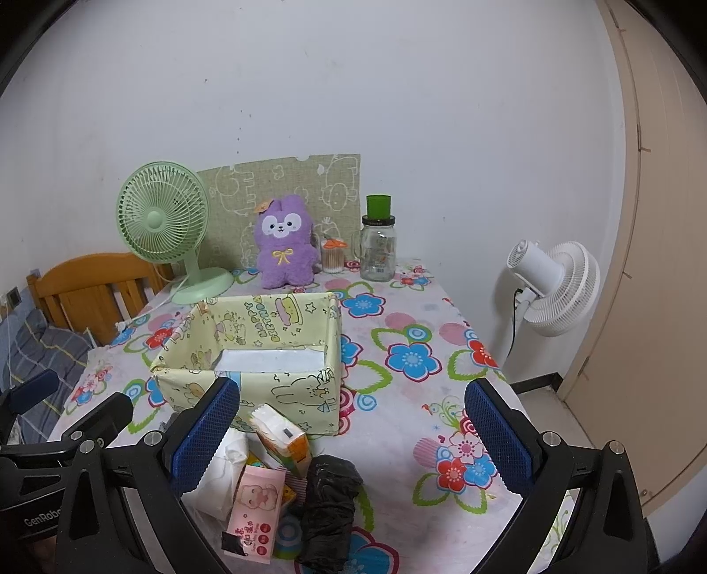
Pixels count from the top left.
Distance of the black plastic bag at column 329, row 508 from the lens?
Answer: about 17.7 cm
Quick check: how far is the point at column 321, row 84 from the yellow cartoon-print box at column 265, row 375?
Answer: about 64.5 cm
Identify the one closer to the camera: the white floor fan at column 553, row 287 or the point at column 406, row 465.
Answer: the point at column 406, row 465
